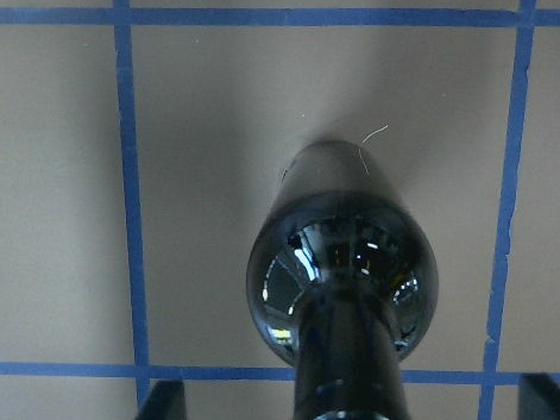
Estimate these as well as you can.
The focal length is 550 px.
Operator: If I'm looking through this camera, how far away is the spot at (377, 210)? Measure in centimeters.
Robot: 19.9 cm.
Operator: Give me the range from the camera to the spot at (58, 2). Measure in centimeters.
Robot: 33.1 cm.
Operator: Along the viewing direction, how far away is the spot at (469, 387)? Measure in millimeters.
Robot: 382 mm.
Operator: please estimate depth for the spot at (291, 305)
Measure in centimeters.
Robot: 18.6 cm.
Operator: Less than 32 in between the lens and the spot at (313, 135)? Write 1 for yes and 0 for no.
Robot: 1
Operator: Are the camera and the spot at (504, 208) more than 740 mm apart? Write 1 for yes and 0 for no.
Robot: 0
